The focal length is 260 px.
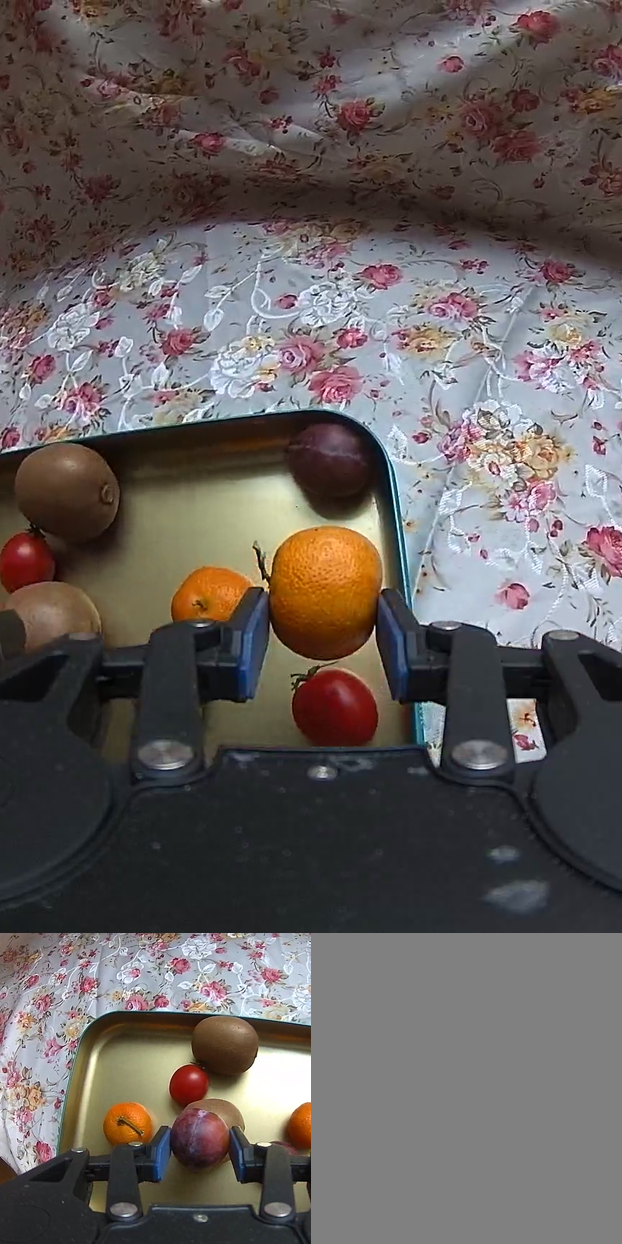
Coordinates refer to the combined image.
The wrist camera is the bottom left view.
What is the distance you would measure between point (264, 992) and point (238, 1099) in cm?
12.8

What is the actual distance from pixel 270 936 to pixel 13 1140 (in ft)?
1.350

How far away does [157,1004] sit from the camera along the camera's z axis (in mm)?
278

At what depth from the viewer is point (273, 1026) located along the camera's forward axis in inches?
8.73

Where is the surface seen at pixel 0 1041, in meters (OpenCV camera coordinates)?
(-0.214, -0.058, 0.309)

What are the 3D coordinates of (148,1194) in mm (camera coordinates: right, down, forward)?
(-10, 99, 231)

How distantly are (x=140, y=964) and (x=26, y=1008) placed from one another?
0.540 feet

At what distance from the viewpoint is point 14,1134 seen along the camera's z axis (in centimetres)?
27.3

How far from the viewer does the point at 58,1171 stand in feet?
0.300

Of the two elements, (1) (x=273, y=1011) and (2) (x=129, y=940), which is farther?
(2) (x=129, y=940)

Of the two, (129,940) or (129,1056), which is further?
(129,940)

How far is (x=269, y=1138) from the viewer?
222 millimetres

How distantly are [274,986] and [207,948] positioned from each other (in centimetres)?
10.0

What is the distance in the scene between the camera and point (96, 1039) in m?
0.267

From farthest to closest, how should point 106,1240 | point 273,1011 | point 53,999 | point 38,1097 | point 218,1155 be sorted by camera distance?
point 53,999, point 38,1097, point 273,1011, point 218,1155, point 106,1240

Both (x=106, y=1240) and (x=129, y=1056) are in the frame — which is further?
(x=129, y=1056)

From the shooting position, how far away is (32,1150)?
0.879 feet

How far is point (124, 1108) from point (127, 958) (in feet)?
0.666

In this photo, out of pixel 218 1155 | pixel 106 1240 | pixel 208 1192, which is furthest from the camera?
pixel 208 1192

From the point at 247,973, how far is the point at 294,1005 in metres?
0.069

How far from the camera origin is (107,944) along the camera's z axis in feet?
1.069

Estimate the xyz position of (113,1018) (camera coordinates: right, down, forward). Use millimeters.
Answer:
(-43, -69, 254)

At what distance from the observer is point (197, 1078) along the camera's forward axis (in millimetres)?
220
